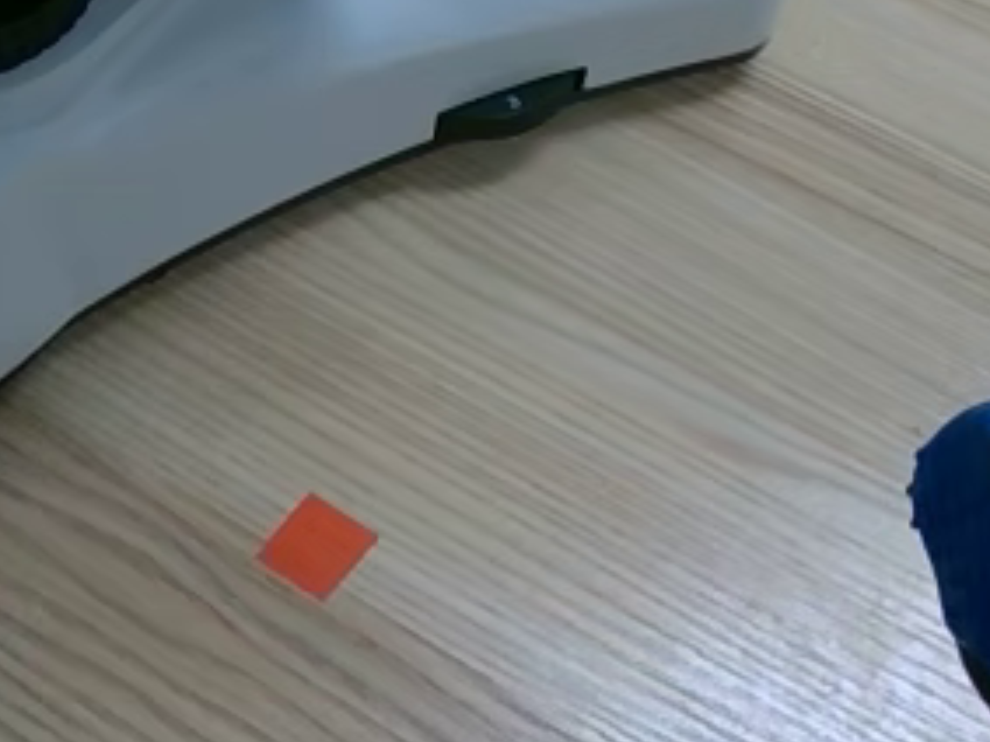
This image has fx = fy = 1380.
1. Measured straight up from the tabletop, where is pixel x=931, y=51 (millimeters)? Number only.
0
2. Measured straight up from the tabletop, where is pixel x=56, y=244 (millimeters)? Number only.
42
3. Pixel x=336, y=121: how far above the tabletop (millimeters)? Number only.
34
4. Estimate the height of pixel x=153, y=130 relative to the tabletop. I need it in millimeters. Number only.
56
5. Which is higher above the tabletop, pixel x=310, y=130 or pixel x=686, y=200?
pixel x=310, y=130
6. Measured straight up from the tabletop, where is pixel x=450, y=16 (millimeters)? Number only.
47
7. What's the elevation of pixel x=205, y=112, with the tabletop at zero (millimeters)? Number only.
54
